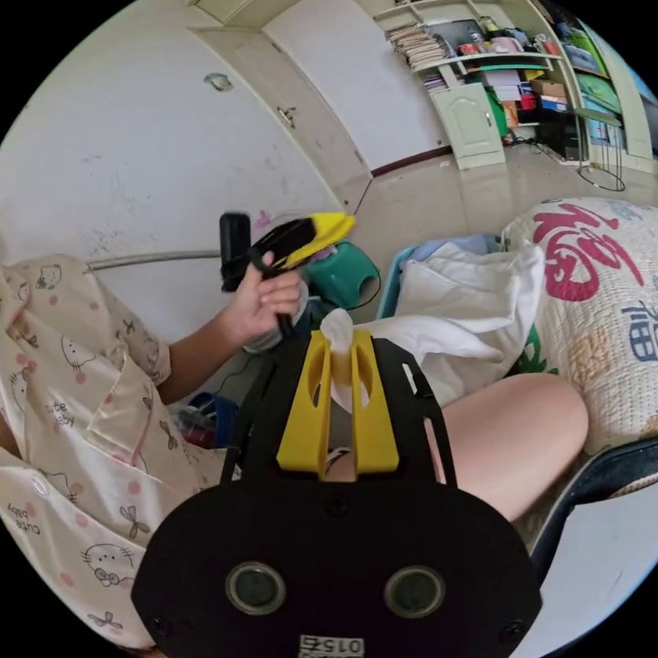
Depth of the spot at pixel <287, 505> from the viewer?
approximately 4.3 centimetres
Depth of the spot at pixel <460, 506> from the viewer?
approximately 3.8 centimetres
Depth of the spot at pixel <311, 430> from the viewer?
approximately 6.9 centimetres
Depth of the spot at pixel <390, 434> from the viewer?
approximately 6.5 centimetres
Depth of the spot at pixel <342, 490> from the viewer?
approximately 4.6 centimetres
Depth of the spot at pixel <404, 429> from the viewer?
approximately 6.6 centimetres
